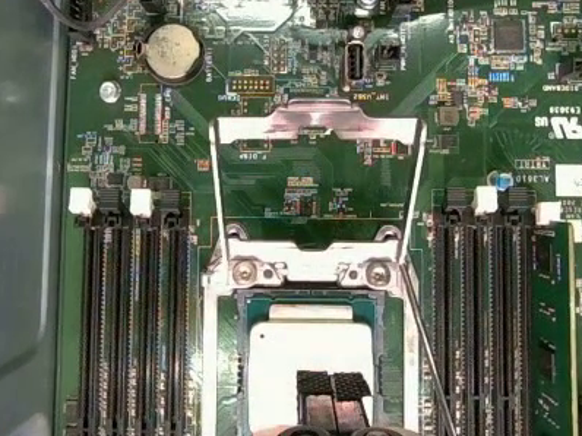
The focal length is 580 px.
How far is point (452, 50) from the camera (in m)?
0.212
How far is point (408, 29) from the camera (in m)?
0.213
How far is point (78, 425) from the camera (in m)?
0.201
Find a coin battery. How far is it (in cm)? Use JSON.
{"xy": [171, 53], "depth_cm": 20.8}
